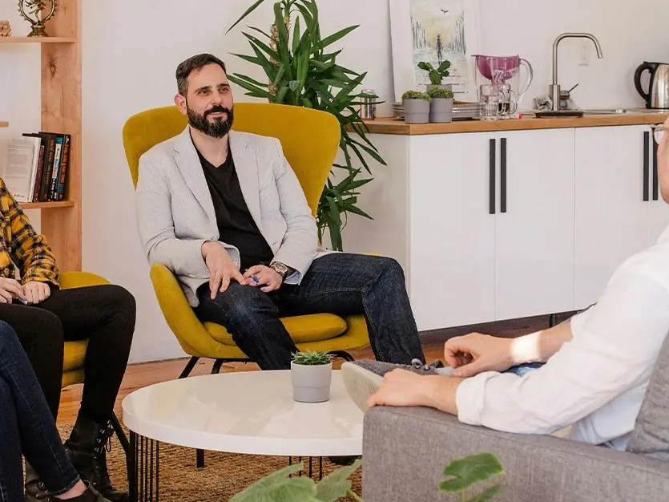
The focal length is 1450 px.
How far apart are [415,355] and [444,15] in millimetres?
2412

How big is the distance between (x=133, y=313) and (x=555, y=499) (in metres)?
1.95

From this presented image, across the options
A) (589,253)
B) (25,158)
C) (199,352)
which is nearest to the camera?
(199,352)

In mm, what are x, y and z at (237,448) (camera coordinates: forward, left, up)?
(2914, 194, -396)

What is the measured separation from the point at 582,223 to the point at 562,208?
5.7 inches

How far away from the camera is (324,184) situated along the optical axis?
4817 millimetres

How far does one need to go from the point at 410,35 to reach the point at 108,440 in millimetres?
2877

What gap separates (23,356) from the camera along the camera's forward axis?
117 inches

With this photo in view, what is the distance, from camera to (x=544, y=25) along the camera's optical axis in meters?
6.60

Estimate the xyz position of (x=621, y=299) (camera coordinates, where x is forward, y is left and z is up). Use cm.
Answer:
(214, -42, -7)

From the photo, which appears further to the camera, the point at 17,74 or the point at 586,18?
the point at 586,18

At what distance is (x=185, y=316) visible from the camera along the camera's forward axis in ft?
13.4

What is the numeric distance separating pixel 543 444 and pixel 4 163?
335cm

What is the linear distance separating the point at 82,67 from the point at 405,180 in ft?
4.16

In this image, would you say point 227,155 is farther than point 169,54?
No

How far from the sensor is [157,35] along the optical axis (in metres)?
5.48

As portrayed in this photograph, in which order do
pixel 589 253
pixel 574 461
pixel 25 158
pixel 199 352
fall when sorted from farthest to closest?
1. pixel 589 253
2. pixel 25 158
3. pixel 199 352
4. pixel 574 461

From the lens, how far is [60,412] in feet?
15.8

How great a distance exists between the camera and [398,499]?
234cm

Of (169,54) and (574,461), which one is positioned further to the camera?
(169,54)

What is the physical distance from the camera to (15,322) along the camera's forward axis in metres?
3.56

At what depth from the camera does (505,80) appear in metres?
6.08

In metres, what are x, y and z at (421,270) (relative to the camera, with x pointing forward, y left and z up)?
(5.59, -0.33, -0.08)
